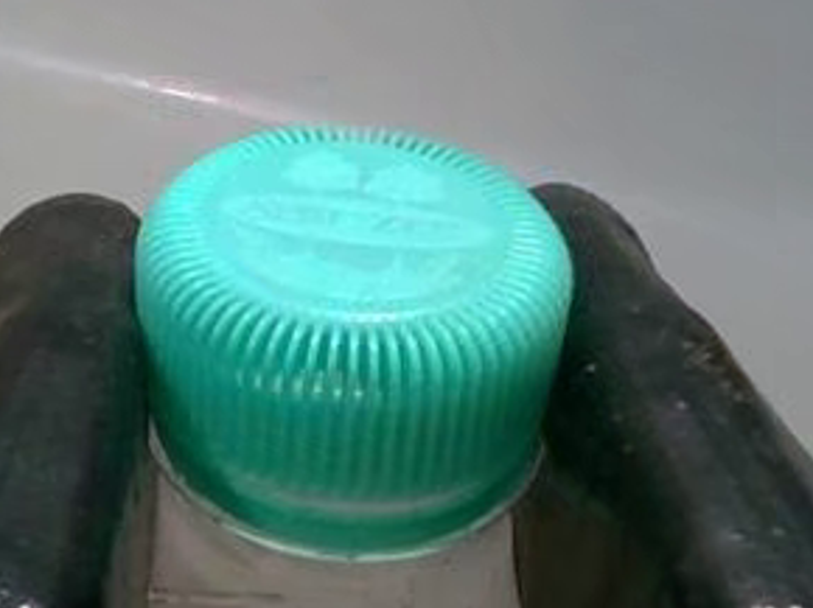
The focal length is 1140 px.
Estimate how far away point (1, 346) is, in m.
0.072
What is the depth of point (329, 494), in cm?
7.3
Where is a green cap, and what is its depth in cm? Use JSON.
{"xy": [354, 292], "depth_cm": 7.2}
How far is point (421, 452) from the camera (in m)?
0.071
